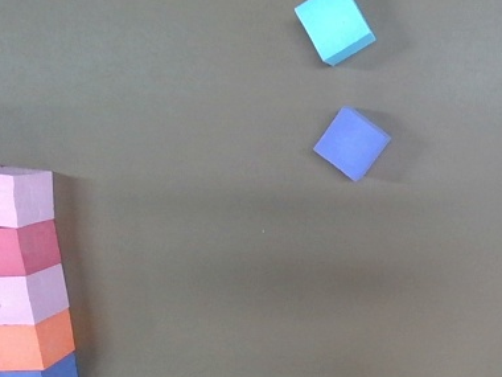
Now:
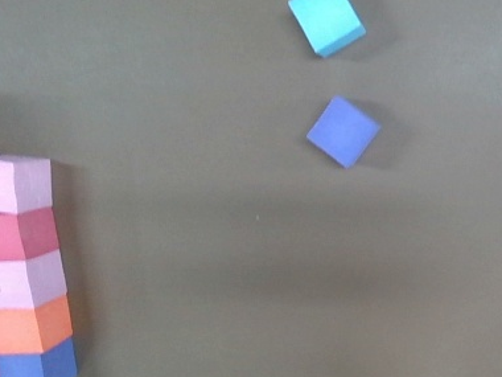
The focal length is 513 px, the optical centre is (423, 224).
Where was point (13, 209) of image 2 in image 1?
[13, 223]
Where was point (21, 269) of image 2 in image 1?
[22, 284]
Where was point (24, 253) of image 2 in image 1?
[24, 268]
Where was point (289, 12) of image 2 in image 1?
[296, 19]
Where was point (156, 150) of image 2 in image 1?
[159, 161]
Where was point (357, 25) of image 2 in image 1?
[366, 32]
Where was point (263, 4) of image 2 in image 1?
[269, 11]
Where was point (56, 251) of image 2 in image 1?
[57, 266]
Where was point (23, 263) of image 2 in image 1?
[23, 278]
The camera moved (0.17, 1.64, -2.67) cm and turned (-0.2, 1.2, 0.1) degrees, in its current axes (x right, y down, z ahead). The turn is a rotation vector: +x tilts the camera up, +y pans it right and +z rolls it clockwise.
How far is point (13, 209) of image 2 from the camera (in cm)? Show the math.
Match in image 1: (13, 223)
Lens distortion: too large to triangulate
Depth by eye ≈ 60.8 cm
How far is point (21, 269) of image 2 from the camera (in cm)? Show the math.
Match in image 1: (22, 284)
Lens distortion: too large to triangulate
Depth by eye ≈ 62.5 cm
